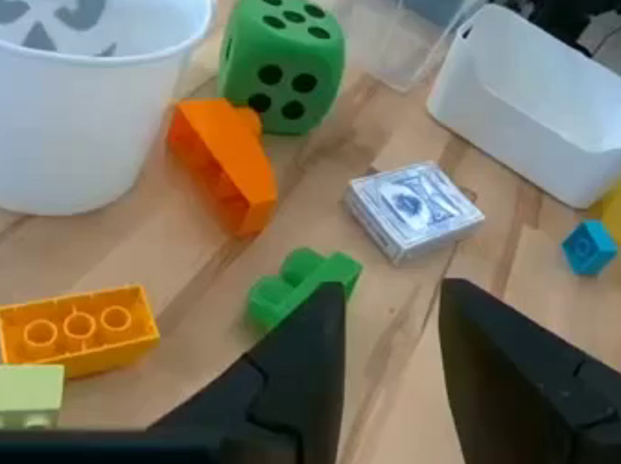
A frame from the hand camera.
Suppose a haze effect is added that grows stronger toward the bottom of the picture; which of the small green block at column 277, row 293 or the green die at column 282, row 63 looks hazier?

the small green block

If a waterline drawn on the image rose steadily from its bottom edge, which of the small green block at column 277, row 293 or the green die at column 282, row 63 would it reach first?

the small green block

